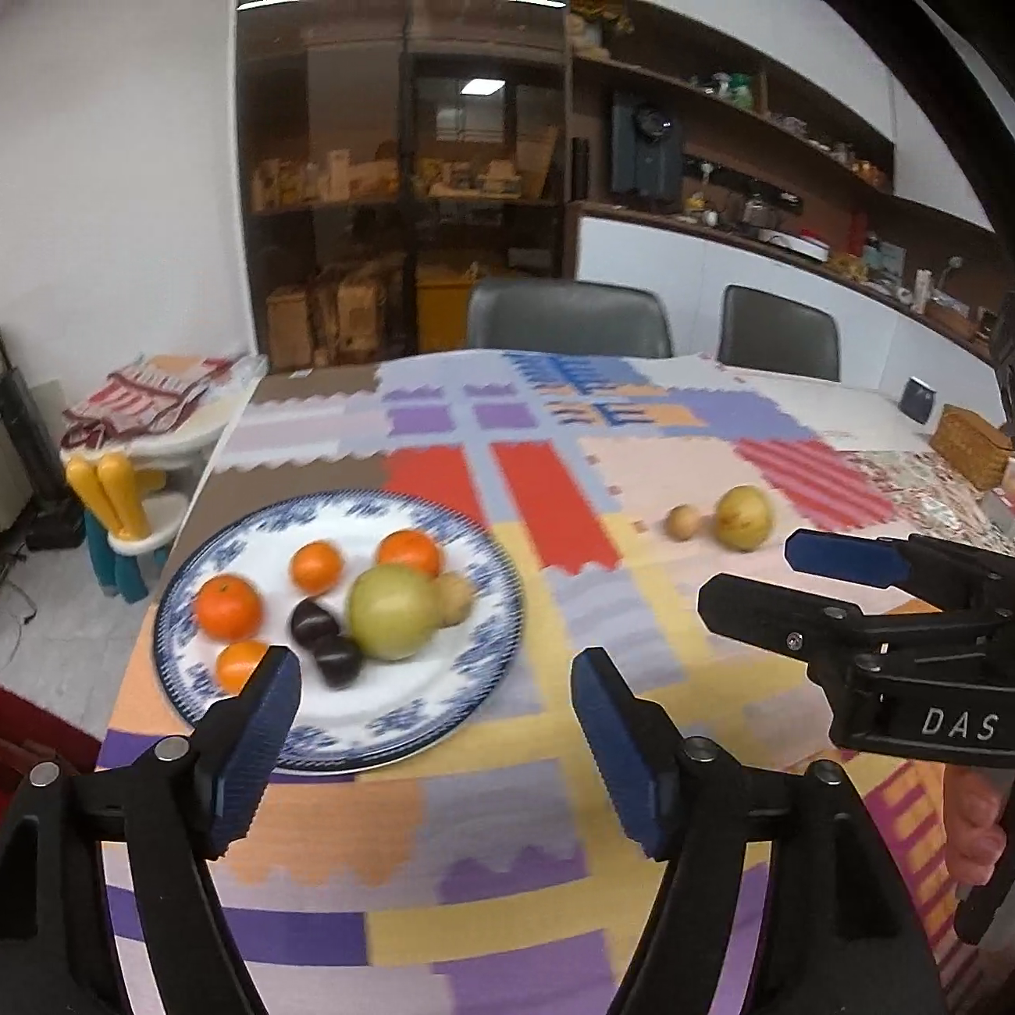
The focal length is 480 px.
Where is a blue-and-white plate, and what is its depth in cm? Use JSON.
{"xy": [400, 706], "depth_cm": 22.1}
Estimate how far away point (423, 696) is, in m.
0.226
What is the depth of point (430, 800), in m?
0.190
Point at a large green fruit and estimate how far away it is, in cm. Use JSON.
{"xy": [391, 604], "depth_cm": 22.8}
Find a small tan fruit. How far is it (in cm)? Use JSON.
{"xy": [682, 523], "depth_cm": 31.7}
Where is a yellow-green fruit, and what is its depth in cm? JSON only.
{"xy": [742, 512], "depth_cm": 29.7}
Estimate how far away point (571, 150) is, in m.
0.972
